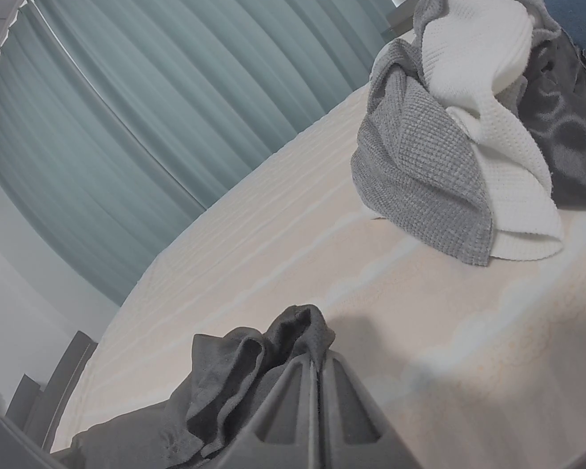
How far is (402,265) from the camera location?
0.140 metres

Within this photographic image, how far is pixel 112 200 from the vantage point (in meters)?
1.450

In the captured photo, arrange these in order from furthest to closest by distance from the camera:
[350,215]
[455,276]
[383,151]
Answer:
[350,215] > [383,151] > [455,276]

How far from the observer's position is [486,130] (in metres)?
0.081

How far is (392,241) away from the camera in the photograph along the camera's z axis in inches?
6.37

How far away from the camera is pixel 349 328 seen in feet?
0.439

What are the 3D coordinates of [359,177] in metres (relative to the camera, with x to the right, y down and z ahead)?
(0.060, -0.052, 0.201)

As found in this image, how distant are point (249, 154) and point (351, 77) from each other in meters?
0.754

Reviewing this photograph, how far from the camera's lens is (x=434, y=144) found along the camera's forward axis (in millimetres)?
106

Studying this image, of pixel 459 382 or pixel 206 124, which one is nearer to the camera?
pixel 459 382

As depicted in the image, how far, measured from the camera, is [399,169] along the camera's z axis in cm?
14.2

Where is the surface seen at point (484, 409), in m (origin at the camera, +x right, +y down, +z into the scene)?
(0.074, 0.069, 0.058)

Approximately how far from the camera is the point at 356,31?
1.009 metres

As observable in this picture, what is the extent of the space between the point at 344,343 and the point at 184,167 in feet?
4.948

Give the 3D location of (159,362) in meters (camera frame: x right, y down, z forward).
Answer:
(-0.190, 0.177, 0.275)

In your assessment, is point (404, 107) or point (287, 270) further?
point (287, 270)

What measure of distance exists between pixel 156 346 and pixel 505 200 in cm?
45.3

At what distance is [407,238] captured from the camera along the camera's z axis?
0.153 metres

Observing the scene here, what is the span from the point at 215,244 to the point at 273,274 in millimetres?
292

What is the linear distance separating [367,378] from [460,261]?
83 mm

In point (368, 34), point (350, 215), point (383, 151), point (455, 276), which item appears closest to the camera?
point (455, 276)

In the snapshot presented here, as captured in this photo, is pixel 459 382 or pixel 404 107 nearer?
pixel 459 382

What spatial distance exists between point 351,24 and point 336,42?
144 mm
